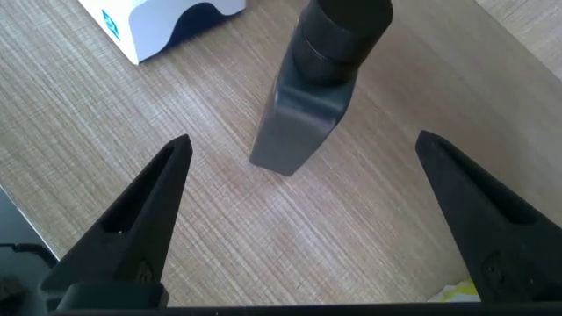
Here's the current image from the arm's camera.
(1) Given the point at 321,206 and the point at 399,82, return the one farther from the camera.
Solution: the point at 399,82
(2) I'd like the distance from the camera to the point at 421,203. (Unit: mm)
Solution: 243 millimetres
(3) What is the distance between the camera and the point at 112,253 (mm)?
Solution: 68 millimetres
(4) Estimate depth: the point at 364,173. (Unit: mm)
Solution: 241 millimetres
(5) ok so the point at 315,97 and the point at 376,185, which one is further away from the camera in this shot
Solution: the point at 376,185
